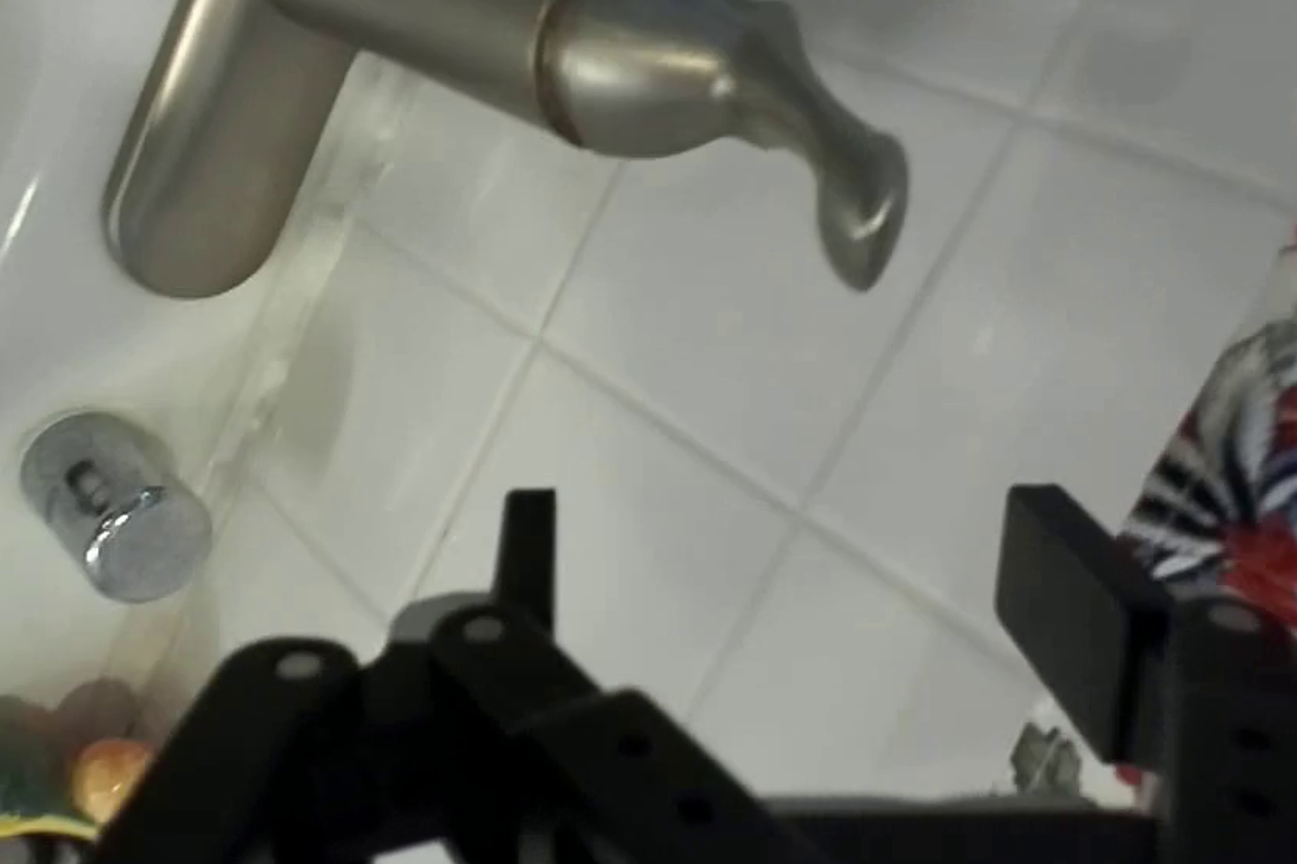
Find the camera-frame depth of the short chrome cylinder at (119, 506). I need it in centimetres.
It's roughly 35.8 cm from the lens.
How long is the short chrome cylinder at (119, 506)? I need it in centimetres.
around 7.3 cm
